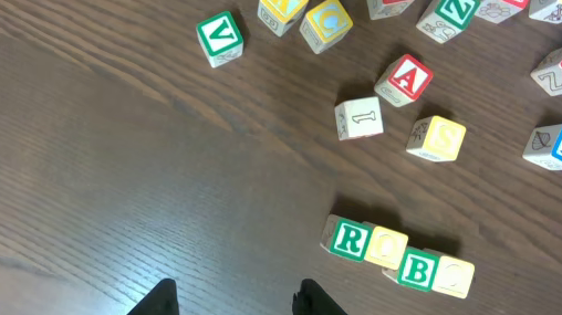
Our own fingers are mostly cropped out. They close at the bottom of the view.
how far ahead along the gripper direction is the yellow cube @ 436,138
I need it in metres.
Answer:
0.205 m from the fingertips.
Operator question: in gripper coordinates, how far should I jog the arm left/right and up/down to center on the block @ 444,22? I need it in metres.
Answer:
The sideways and vertical offset from the gripper's axis to the block @ 444,22 is 0.175 m right and 0.054 m up.
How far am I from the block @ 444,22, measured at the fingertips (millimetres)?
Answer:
Estimated at 311 mm.
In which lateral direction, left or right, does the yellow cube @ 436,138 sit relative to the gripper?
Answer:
Right, judging by the image.
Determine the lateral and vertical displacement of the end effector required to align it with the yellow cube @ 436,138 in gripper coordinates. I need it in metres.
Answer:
Move the gripper 0.166 m right and 0.032 m down.
